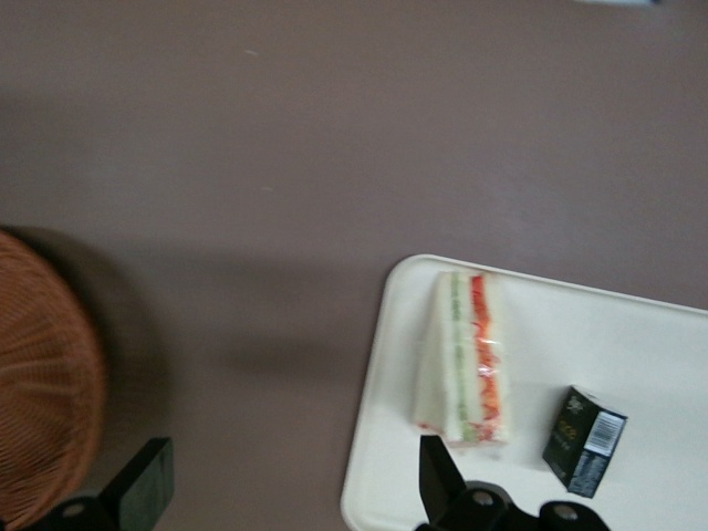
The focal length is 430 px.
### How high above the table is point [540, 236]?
Approximately 0.0 inches

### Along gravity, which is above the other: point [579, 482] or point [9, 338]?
Point [579, 482]

